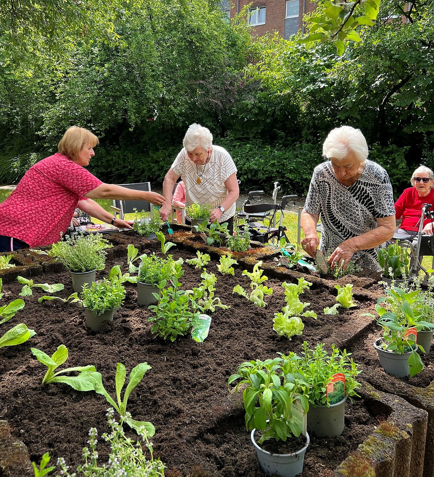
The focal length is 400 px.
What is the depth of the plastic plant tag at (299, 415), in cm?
119.6
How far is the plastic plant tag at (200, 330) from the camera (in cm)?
203.3
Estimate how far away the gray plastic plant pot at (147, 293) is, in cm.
237.1
